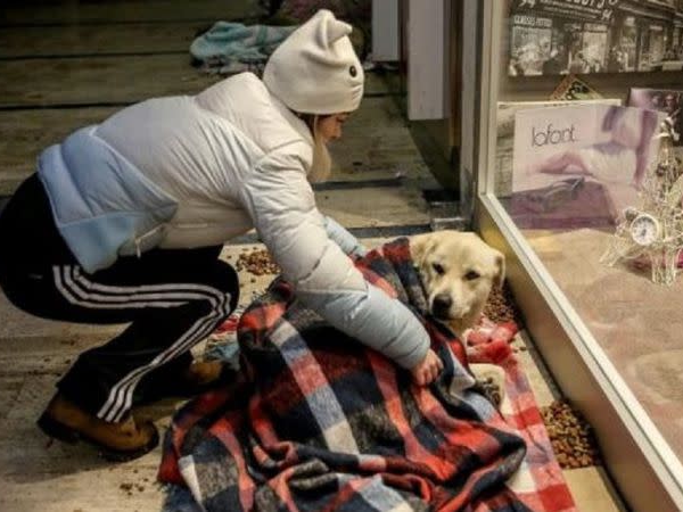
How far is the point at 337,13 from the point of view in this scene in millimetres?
4324

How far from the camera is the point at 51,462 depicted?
5.17 feet

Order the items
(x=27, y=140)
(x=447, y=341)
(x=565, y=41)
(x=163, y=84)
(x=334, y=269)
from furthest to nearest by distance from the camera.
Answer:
(x=163, y=84), (x=27, y=140), (x=565, y=41), (x=447, y=341), (x=334, y=269)

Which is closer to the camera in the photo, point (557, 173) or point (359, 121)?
point (557, 173)

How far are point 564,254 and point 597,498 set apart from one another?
0.68 meters

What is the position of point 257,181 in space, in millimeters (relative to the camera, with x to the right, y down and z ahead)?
(-127, -113, 1339)

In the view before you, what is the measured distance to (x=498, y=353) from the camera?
1799mm

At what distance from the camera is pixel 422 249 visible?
1.72m

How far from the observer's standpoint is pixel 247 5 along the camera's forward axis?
19.5 feet

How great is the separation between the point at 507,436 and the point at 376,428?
21 centimetres

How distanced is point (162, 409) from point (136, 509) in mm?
293

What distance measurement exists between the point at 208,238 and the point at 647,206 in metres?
1.01

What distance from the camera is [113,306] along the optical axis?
151cm

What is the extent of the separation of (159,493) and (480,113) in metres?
1.27

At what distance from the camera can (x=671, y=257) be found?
1831 millimetres

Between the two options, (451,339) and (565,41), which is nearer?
(451,339)

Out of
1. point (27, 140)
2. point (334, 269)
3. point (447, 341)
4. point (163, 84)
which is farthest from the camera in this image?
point (163, 84)

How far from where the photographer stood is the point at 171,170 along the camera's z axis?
138 cm

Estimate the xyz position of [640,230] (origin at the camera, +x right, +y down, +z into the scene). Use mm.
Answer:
(646, -55, 1879)

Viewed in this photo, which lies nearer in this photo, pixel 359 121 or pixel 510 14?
pixel 510 14

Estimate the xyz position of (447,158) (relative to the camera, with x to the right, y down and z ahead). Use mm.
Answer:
(333, -304, 2734)

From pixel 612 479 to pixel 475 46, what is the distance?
3.86ft

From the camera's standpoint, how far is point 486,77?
2.18 m
